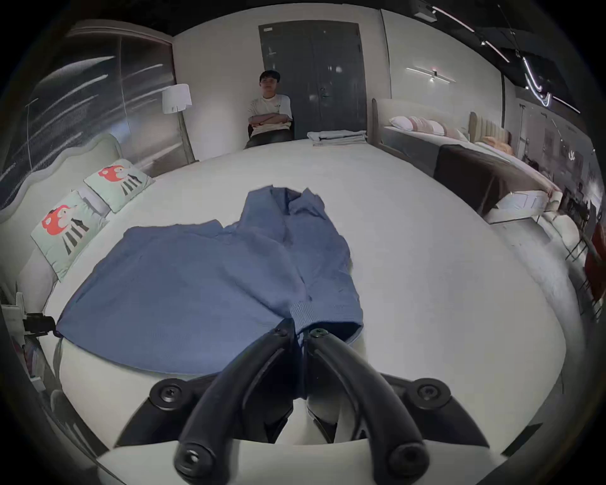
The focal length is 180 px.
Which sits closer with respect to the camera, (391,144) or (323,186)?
(323,186)

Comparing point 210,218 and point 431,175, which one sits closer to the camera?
point 210,218

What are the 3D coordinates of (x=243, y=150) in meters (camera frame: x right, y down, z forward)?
(-0.394, -0.610, 1.041)

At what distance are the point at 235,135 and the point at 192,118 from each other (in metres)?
0.770

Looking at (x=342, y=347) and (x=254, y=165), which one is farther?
(x=254, y=165)

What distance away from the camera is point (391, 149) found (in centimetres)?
202.2

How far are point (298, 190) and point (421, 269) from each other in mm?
310

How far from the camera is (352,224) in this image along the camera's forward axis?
0.941ft

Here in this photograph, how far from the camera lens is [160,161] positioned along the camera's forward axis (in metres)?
1.593

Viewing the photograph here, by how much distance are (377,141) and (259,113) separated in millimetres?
1867

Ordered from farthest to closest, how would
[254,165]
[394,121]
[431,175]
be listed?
1. [394,121]
2. [431,175]
3. [254,165]

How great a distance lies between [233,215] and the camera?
1.151 feet

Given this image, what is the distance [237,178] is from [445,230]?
0.594 m

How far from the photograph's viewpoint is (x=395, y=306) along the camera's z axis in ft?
0.554

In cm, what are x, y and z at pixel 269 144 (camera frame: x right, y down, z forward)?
(-22.8, -66.1, 107.5)

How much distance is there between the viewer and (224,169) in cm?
70.5

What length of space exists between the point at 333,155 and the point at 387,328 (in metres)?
0.673

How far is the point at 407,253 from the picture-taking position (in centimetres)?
22.5

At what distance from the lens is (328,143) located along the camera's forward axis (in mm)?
826

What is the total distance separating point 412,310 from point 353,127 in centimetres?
294.2

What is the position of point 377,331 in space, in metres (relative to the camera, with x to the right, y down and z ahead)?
(0.073, 0.086, 0.153)

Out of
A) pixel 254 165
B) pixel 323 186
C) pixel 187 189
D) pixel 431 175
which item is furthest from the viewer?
pixel 431 175

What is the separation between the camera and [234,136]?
7.197 ft
